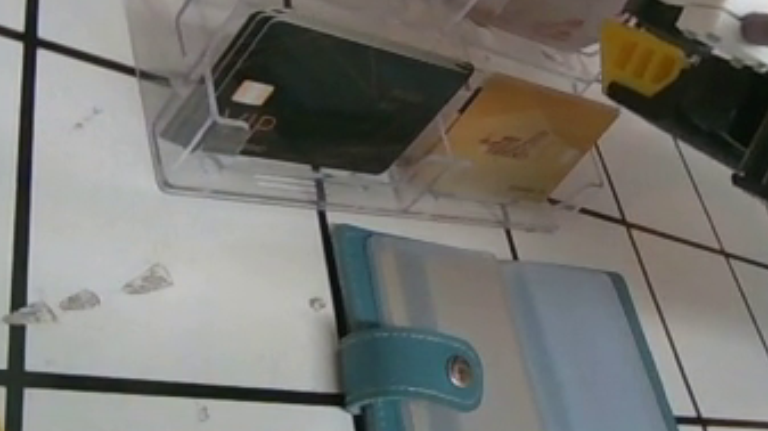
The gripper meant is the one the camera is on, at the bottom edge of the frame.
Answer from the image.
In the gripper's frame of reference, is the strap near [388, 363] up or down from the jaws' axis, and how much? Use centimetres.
The gripper should go 10.9 centimetres down.
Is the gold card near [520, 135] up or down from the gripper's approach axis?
Move the gripper down.
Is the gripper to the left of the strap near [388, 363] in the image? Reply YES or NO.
NO
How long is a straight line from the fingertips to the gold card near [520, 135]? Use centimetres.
My estimate: 25.4 centimetres.
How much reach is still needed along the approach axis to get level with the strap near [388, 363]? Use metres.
Looks like 0.128 metres.
